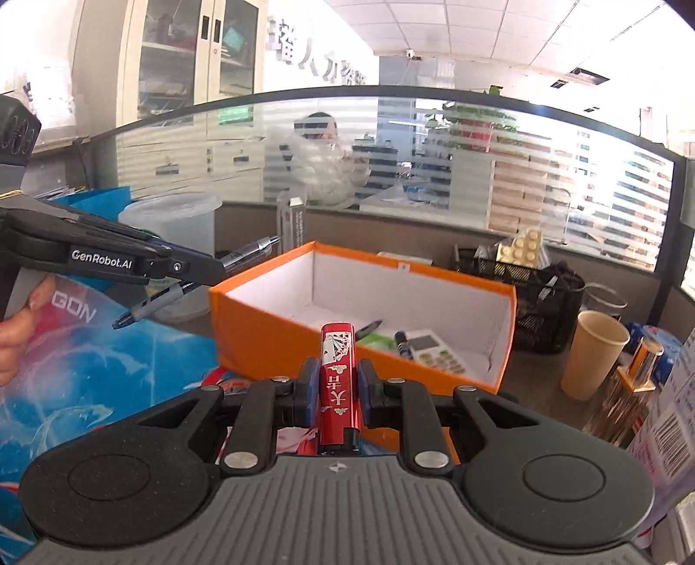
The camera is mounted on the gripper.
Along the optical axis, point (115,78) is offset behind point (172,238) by 267 mm.
